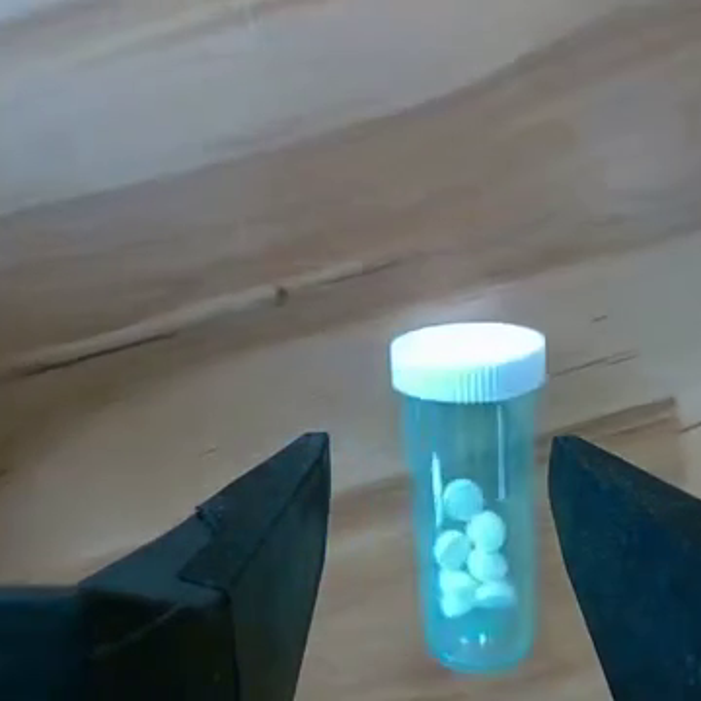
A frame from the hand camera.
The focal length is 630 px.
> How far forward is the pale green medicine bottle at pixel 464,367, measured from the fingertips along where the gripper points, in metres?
0.006 metres
